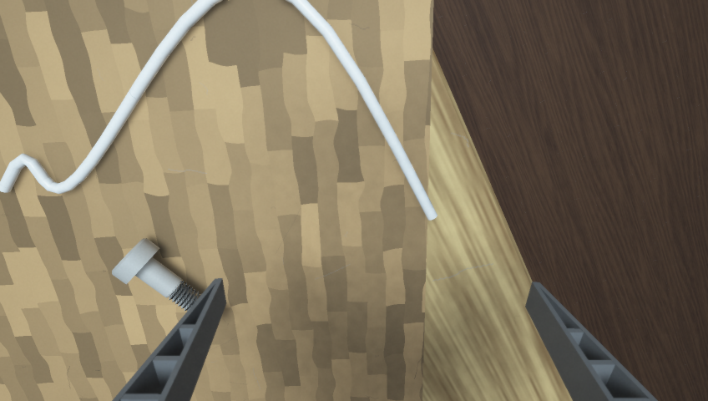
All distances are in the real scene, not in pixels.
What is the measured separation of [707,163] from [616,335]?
614mm

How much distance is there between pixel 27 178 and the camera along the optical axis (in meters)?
0.200

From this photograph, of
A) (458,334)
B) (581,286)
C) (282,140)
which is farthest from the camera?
(581,286)

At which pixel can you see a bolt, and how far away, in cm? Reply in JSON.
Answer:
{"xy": [154, 274], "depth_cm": 20.2}

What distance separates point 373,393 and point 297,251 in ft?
0.357

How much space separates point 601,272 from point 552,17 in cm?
78.8

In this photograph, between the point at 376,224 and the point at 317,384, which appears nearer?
the point at 376,224

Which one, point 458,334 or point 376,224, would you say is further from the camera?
point 458,334

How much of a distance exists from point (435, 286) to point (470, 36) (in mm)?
951

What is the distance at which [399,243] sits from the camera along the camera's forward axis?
21.3 cm

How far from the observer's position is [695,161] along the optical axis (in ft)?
3.742

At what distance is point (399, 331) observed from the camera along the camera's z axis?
23.5 centimetres

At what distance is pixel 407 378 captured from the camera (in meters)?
0.249

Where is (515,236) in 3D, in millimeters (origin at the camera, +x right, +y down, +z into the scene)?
(489, 107, 1231)

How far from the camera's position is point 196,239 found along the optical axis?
0.213 meters

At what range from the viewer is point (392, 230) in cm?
21.1

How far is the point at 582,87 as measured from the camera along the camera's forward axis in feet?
3.494

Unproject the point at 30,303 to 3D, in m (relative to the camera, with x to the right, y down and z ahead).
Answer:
(-0.182, 0.058, 0.228)
